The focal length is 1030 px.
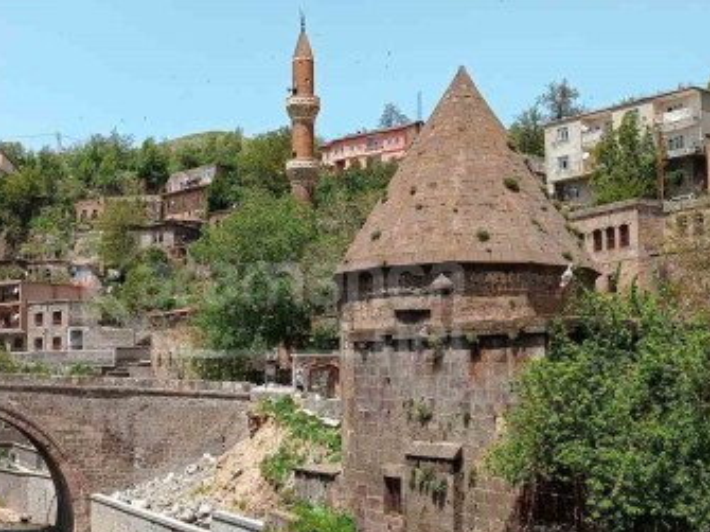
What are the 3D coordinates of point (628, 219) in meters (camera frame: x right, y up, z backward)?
(7.79, 1.32, -30.61)

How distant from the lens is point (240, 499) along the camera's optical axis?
25783mm

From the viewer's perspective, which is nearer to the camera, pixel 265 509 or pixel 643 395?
pixel 643 395

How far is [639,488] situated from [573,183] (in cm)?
3810

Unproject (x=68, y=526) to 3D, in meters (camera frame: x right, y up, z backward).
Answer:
(-9.15, -8.36, -32.23)

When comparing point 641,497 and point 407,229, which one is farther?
point 407,229

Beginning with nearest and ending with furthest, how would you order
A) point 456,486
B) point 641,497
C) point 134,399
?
point 641,497 → point 456,486 → point 134,399

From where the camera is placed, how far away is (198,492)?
28.3 meters

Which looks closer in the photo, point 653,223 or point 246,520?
point 246,520

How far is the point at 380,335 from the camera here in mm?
16782

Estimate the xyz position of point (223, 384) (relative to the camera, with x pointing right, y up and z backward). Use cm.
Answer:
(-420, -380, -3275)

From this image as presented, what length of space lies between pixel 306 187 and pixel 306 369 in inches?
662

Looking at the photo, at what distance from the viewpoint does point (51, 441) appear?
31.6 metres

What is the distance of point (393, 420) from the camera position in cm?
1648

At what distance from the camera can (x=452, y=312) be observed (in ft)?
52.8

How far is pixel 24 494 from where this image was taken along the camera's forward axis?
120 ft

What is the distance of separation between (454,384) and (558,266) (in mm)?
2864

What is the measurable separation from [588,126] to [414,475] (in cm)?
3750

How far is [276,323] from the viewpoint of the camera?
40532mm

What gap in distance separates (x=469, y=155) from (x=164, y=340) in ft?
120

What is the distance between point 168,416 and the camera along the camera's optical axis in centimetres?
3282

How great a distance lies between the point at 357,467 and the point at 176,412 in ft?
54.4

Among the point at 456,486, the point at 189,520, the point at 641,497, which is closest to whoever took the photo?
the point at 641,497
